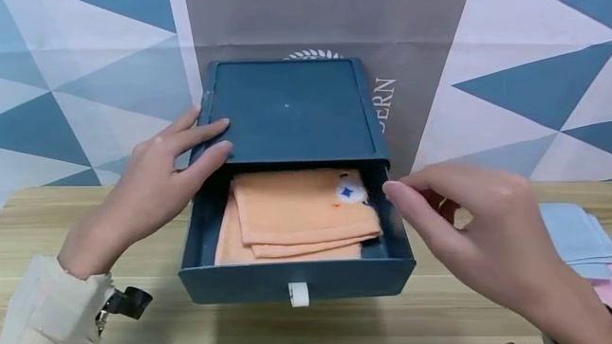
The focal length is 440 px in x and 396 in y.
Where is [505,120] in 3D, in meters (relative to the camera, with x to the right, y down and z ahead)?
(0.271, -0.076, 0.626)

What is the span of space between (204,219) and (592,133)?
55.8 centimetres

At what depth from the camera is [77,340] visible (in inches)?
12.39

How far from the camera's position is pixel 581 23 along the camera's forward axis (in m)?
0.518

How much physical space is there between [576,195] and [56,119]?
73.6 cm

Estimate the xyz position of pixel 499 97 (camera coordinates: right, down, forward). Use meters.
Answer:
(0.250, -0.105, 0.598)

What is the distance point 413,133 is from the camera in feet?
2.079

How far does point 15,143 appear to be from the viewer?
604mm

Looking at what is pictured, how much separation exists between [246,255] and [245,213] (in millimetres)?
50

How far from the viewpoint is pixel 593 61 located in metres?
0.553

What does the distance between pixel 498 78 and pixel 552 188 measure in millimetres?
219

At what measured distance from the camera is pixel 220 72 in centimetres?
52.5

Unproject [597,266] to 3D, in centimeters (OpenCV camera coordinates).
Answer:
(36.5, 13.3, 56.4)

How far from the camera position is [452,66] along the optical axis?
1.855ft

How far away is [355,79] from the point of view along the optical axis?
517mm

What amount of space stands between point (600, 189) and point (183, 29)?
632mm

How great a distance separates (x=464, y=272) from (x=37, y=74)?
53.1 centimetres

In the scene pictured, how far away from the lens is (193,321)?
1.660 ft
